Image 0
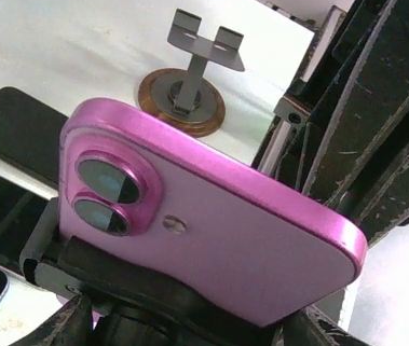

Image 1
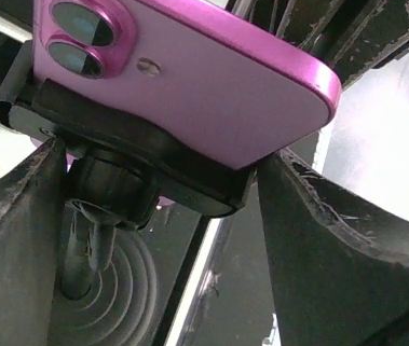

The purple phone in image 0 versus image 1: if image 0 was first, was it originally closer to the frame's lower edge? Yes
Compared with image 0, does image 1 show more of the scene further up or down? Down
